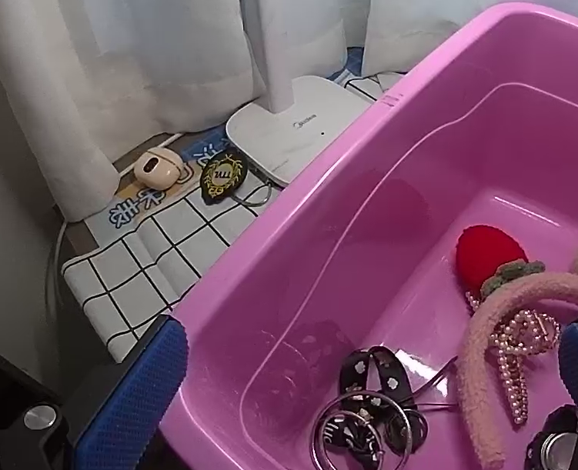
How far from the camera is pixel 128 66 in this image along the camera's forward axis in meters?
0.45

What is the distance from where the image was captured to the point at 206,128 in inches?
20.16

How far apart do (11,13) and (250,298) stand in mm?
273

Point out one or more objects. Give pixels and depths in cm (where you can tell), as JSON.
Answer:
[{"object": "black grid", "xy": [158, 243], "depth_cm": 43.6}, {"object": "fuzzy pink headband", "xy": [486, 365]}, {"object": "black studded strap", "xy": [374, 365], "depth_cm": 33.9}]

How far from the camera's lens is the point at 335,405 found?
0.33m

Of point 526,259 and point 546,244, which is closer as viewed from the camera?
point 526,259

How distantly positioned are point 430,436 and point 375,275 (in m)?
0.12

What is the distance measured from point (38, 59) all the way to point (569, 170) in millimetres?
440

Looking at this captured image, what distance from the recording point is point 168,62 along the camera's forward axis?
446mm

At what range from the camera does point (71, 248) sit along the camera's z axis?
17.97 inches

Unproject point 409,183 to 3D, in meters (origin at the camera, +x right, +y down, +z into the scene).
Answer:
(0.075, -0.032, 0.291)

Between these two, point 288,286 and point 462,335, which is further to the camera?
point 462,335

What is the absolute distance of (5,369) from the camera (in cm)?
57.1

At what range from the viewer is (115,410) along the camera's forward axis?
3.23 inches

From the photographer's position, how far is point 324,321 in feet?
0.92

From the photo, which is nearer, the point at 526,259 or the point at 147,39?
the point at 526,259

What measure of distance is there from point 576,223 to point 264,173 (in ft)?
0.98

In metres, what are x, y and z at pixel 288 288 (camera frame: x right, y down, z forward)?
(-0.001, 0.026, 0.233)
